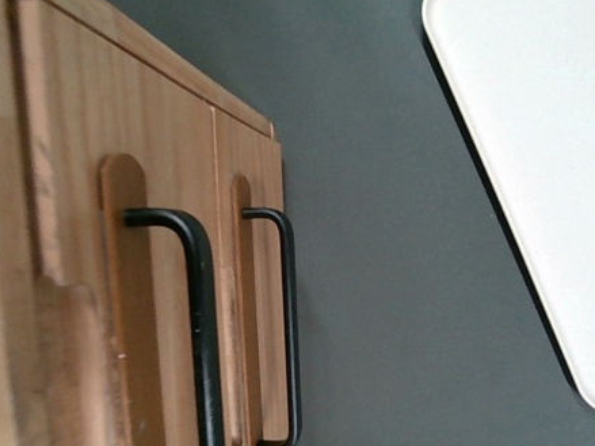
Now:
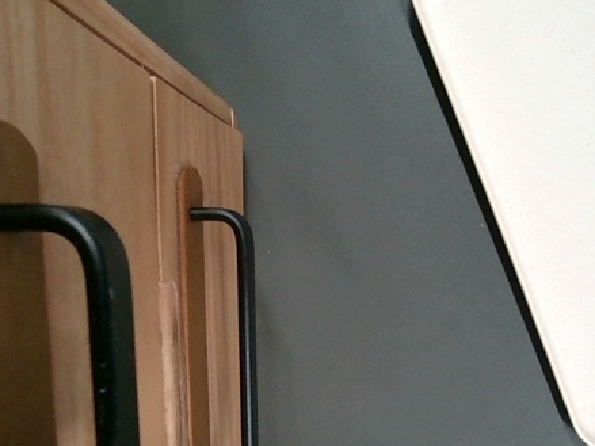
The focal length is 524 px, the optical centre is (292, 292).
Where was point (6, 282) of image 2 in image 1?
[130, 261]
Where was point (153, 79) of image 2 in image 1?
[212, 108]
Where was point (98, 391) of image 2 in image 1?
[194, 331]
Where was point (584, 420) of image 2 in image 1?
[589, 386]
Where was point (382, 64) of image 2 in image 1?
[400, 78]
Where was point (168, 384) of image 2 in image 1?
[228, 348]
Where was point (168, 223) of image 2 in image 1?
[225, 220]
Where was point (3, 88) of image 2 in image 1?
[124, 131]
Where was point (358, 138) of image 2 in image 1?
[380, 144]
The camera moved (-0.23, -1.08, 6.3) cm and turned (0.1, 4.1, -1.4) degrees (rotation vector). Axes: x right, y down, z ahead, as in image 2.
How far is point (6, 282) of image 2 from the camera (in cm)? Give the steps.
Match in image 1: (130, 261)
Lens distortion: small
Without the rotation = (130, 261) rotated by (-0.1, -4.1, 1.4) degrees = (89, 257)
Disparity in x = 89 - 6 = 83 px
Pixels from centre = 89 - 292 = -203 px
Depth = (focal length · move right - pixels from centre · move ahead) / disparity = (524 · (-0.23) - (-203) · 6.3) / 83 = (-120.52 - (-1278.9)) / 83 = 1158.38 / 83 = 14.0 cm
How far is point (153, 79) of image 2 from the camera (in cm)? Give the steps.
Match in image 1: (212, 108)
Lens distortion: small
Without the rotation = (212, 108) rotated by (-0.1, -4.1, 1.4) degrees = (178, 104)
Disparity in x = 178 - 153 = 25 px
Pixels from centre = 178 - 292 = -114 px
Depth = (focal length · move right - pixels from centre · move ahead) / disparity = (524 · (-0.23) - (-114) · 6.3) / 25 = (-120.52 - (-718.2)) / 25 = 597.68 / 25 = 23.9 cm
